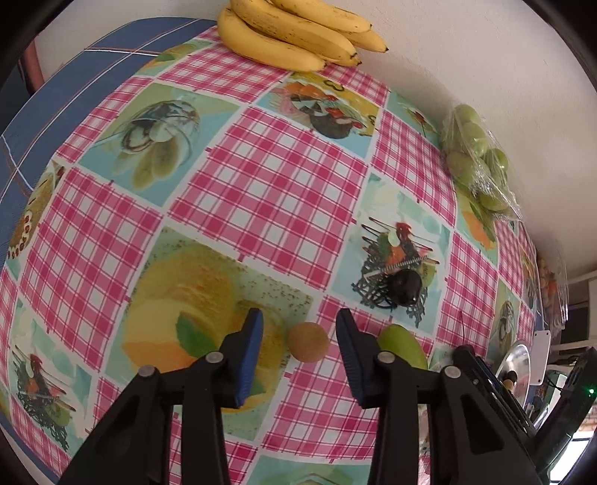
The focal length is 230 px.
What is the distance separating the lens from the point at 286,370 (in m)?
0.139

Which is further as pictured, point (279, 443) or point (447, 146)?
point (447, 146)

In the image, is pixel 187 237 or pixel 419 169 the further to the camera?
pixel 419 169

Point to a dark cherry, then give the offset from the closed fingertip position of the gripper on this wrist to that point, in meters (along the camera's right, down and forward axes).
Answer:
[405,286], offset (0.080, -0.012, 0.025)

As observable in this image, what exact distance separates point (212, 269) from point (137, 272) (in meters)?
0.054

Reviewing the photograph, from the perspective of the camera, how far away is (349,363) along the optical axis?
0.086m

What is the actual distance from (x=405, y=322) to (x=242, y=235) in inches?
5.76

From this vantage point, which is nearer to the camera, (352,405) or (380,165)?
(352,405)

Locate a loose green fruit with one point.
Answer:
(401, 345)

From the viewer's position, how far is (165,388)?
6.0 cm

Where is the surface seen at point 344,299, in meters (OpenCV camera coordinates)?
(0.034, 0.031, 0.161)

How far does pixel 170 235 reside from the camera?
0.136 meters

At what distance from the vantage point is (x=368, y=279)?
17.0 cm

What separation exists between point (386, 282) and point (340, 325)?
0.289 ft

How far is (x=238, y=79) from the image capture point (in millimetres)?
182

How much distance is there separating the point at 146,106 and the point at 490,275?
17.53 inches

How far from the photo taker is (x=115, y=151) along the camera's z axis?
0.435 feet

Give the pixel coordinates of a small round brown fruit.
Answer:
(308, 341)

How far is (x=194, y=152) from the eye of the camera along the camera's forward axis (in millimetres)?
152

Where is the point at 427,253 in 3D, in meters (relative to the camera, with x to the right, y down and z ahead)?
(0.125, -0.003, 0.195)
